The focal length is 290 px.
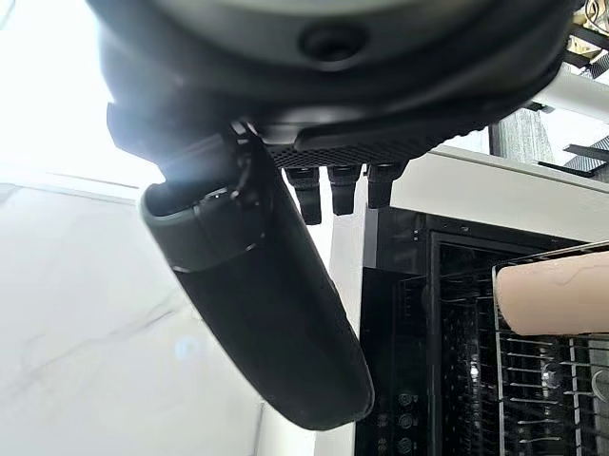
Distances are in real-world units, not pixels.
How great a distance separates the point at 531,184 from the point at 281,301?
55.6cm

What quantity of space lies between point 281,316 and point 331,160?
1.83 inches

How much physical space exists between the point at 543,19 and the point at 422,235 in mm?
399

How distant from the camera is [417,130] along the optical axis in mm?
60

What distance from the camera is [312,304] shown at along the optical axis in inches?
2.80

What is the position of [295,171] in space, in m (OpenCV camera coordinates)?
(-0.003, -0.028, 0.121)

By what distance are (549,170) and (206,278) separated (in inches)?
24.07

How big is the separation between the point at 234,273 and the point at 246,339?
19 mm

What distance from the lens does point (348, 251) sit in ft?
1.199

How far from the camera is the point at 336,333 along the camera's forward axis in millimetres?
77

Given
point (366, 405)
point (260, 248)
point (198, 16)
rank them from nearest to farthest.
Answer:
point (198, 16), point (260, 248), point (366, 405)

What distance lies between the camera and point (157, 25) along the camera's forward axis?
4.2 centimetres

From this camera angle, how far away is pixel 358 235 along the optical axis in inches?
14.67

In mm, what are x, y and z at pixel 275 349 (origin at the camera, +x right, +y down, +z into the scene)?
(-7, 28, 72)

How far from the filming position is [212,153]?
56mm

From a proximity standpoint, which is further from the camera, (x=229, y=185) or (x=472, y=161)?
(x=472, y=161)

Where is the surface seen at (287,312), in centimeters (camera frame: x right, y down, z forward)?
(-0.4, 1.8, 6.9)

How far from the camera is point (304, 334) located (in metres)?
0.072

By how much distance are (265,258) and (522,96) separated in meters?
0.060

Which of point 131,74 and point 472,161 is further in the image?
point 472,161

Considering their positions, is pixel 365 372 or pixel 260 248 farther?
pixel 365 372

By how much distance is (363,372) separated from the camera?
0.088 m

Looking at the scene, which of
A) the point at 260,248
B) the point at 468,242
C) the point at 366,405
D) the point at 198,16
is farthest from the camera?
the point at 468,242
